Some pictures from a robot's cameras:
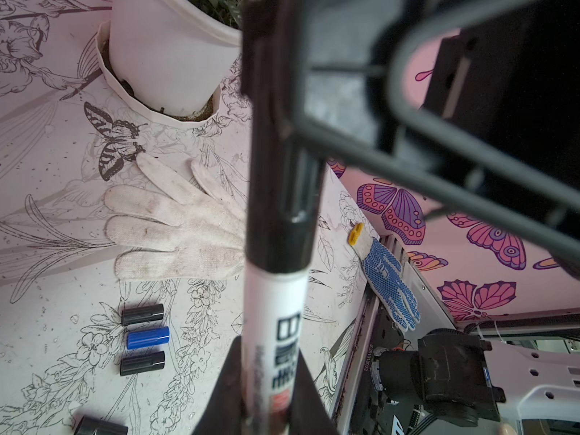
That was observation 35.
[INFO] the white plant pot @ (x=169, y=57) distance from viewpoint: 23.9 centimetres.
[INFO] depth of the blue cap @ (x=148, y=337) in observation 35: 20.6 centimetres.
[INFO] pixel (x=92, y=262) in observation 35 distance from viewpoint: 20.4 centimetres.
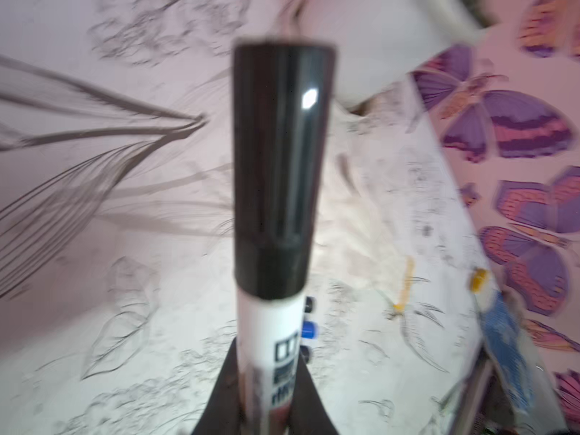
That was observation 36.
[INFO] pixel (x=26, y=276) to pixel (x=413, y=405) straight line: 38.3 centimetres.
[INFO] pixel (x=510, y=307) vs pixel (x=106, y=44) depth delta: 36.8 centimetres.
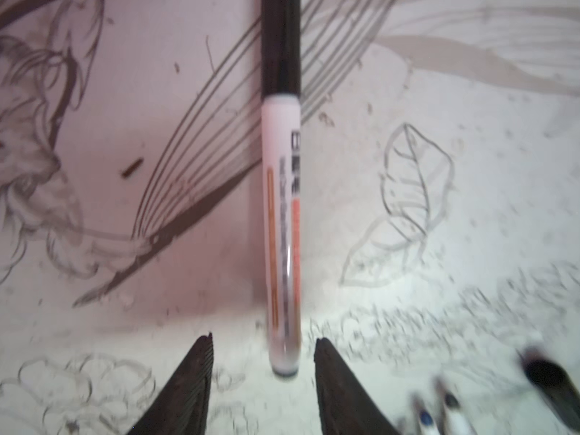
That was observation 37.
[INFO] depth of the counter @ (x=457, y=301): 11.9 centimetres.
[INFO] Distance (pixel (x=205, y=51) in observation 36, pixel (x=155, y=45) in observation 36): 4.6 centimetres.
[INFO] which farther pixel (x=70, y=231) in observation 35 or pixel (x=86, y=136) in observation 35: Pixel (x=86, y=136) in observation 35.
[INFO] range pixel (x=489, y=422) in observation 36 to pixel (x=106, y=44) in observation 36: 60.6 centimetres.
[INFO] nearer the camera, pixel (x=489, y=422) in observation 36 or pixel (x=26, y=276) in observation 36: Pixel (x=26, y=276) in observation 36.
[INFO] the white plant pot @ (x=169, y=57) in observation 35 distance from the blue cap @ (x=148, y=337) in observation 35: 25.8 centimetres.
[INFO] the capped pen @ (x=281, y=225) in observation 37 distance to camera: 9.2 centimetres.
